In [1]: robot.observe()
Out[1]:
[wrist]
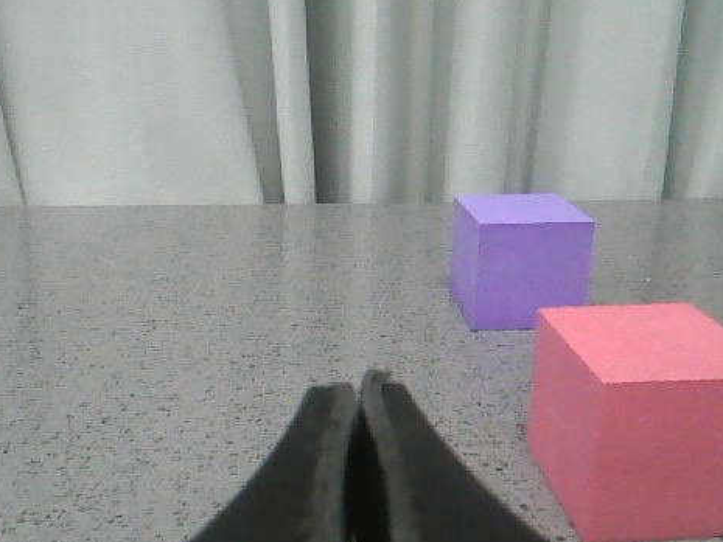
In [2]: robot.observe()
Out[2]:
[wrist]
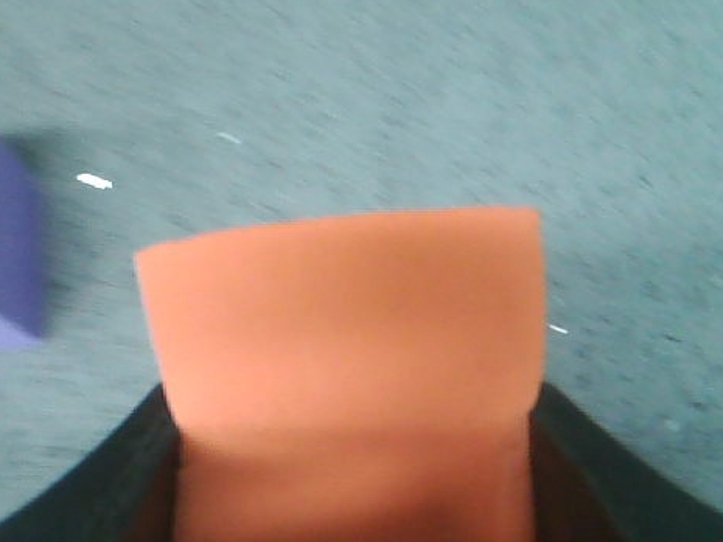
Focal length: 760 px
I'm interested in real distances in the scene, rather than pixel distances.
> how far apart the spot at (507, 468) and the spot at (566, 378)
15.5 cm
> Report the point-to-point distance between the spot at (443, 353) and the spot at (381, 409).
1.1 cm
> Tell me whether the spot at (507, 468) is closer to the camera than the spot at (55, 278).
yep
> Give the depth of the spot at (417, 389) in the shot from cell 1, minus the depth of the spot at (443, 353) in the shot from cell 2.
24.4 cm
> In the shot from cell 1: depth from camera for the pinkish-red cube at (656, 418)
23.6 cm
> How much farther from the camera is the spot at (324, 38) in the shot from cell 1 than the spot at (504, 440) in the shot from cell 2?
52.8 cm
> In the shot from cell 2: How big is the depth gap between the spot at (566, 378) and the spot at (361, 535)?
14.9 cm
